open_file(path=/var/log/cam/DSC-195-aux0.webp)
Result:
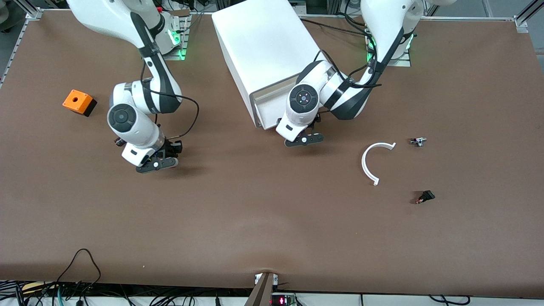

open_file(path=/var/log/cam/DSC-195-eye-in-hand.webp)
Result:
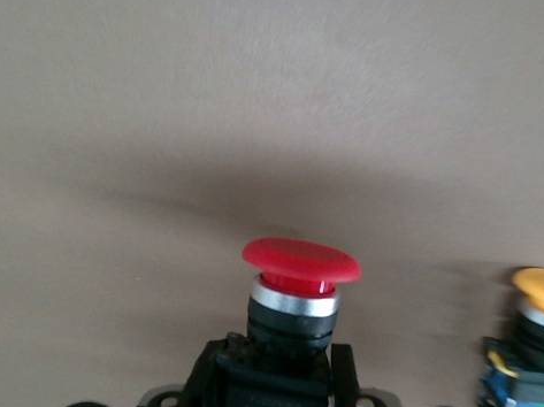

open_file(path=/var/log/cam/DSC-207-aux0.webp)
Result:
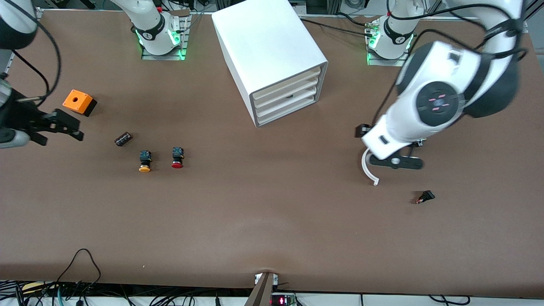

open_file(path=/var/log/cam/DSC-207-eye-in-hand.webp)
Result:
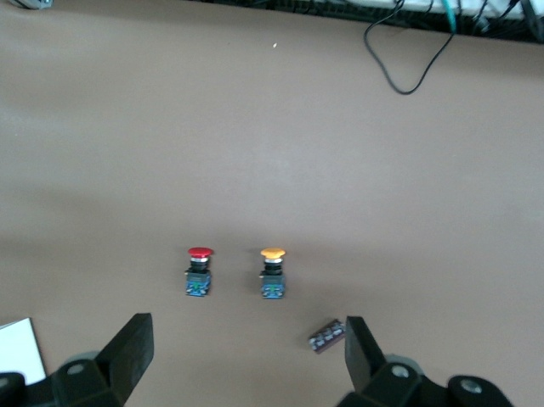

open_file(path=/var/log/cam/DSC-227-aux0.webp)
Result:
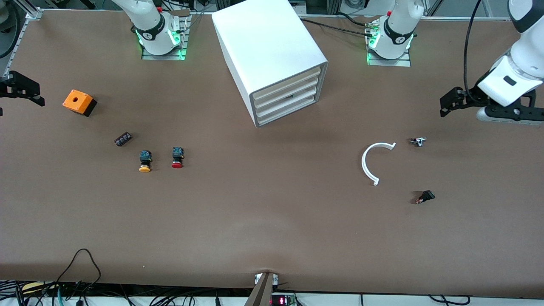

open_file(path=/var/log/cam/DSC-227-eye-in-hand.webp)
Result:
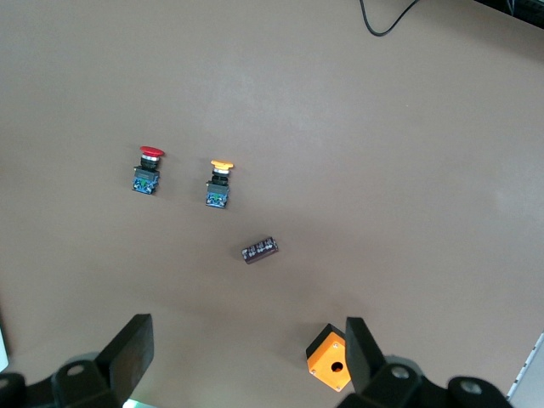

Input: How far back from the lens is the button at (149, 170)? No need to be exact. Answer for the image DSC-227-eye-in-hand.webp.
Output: The depth of the button at (149, 170) is 571 millimetres.
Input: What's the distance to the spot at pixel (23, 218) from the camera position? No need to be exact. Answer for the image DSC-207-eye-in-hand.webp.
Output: Along the camera's viewing axis, the spot at pixel (23, 218) is 595 millimetres out.
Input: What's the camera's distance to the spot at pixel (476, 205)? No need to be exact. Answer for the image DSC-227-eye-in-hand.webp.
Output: The distance between the camera and the spot at pixel (476, 205) comes out to 610 millimetres.
